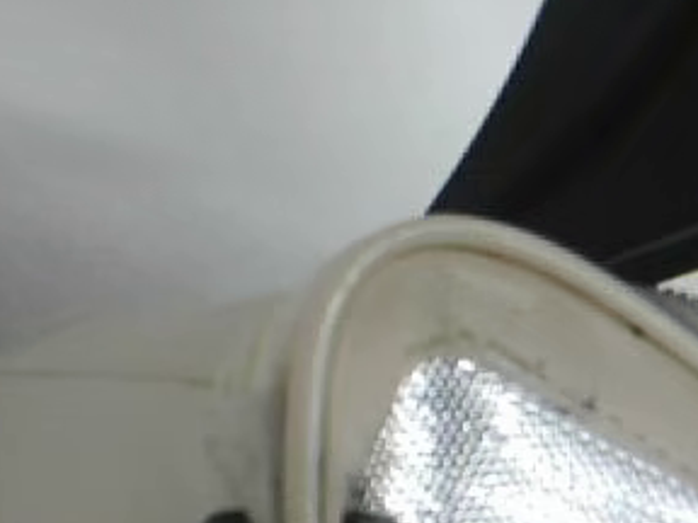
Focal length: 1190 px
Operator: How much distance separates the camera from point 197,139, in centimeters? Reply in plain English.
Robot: Seen from the camera, point 197,139 lies at a depth of 28.1 centimeters.
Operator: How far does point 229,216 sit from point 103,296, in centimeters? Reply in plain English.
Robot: The distance separating point 103,296 and point 229,216 is roughly 3.6 centimeters.
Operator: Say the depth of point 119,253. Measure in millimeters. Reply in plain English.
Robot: From the viewpoint of this photo, point 119,253 is 269 millimeters away.
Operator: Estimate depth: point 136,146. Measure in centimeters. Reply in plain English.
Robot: In camera coordinates, point 136,146 has a depth of 27.5 centimeters.
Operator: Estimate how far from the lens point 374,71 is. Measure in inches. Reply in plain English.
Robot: From the lens, point 374,71 is about 11.9 inches away.
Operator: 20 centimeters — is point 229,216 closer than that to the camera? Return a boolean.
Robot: False
